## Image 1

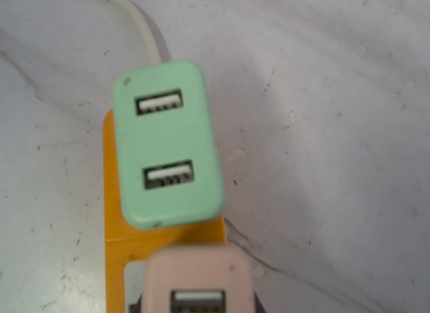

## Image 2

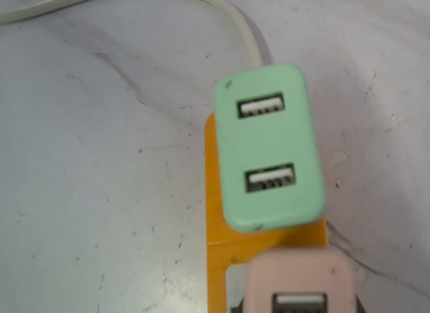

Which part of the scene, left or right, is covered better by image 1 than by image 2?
Right
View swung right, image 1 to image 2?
No
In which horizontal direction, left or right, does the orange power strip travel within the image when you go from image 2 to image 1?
Left
